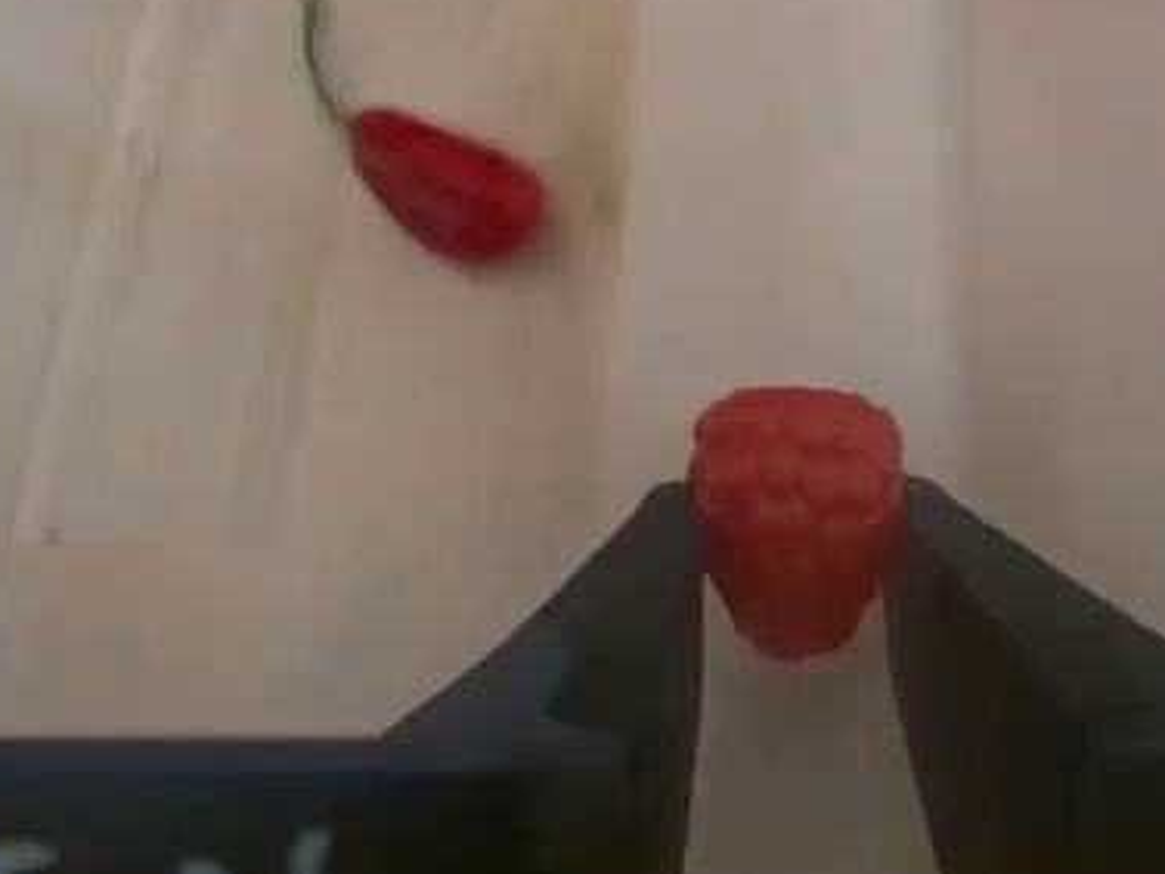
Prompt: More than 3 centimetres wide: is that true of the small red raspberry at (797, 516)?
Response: no

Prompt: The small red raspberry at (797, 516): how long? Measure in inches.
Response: 1 inch

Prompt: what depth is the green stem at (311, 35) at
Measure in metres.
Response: 0.16 metres

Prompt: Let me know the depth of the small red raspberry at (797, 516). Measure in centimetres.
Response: 9 centimetres

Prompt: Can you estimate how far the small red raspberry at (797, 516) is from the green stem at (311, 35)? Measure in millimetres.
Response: 123 millimetres

